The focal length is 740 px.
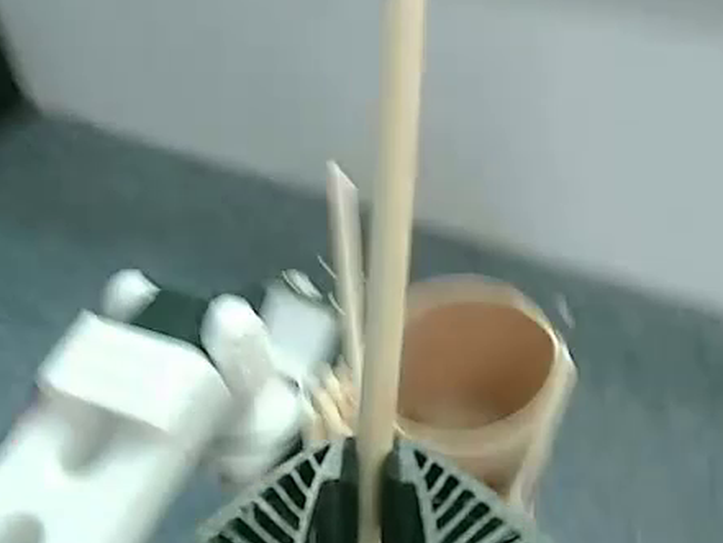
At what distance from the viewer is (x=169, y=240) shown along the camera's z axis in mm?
613

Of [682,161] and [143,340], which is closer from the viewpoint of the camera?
[143,340]

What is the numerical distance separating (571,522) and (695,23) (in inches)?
11.39

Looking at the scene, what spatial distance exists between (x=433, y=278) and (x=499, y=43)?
173 mm

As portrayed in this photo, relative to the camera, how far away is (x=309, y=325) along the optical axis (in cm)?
32.4

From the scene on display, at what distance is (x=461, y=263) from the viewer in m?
0.565

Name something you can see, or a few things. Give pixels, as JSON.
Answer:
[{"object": "paper cup", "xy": [479, 366]}]

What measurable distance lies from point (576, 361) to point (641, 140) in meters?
0.152

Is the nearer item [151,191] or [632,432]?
[632,432]

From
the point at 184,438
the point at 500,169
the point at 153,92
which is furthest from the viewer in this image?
the point at 153,92

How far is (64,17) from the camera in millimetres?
710

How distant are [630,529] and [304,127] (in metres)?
0.409

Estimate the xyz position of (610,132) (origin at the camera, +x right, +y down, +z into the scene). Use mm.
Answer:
(166, -93, 486)

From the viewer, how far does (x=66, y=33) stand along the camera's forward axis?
0.724 meters

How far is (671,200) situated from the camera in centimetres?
49.5

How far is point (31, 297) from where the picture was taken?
0.578 metres

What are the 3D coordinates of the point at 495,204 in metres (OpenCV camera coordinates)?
(0.107, -0.054, 0.584)

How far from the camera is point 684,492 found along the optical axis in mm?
411
